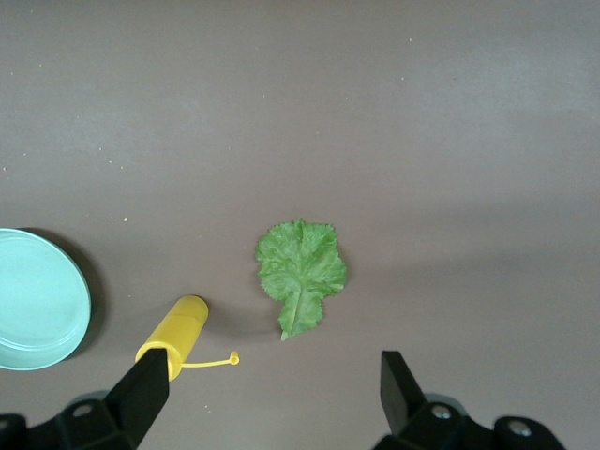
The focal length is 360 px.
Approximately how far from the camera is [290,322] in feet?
1.632

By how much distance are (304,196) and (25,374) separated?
18.89 inches

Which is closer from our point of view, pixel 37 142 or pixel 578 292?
pixel 37 142

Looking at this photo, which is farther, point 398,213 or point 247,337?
point 247,337

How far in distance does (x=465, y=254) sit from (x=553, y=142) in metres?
0.182

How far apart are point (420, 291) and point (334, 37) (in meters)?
0.351

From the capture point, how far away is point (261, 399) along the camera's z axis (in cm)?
53.4

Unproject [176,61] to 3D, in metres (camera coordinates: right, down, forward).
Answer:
(-0.155, -0.204, 0.444)

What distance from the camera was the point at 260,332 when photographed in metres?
0.514

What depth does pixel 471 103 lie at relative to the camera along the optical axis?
1.501ft

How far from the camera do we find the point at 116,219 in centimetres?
48.0

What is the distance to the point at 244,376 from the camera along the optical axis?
527 millimetres

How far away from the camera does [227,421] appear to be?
541mm

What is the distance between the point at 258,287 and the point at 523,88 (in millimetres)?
430

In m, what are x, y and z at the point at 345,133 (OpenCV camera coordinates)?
(0.055, -0.119, 0.463)

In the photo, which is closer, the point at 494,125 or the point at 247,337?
the point at 494,125

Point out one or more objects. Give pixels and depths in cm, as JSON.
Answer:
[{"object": "lettuce", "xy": [302, 271], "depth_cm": 48.8}]

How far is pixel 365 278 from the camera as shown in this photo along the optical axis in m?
0.500
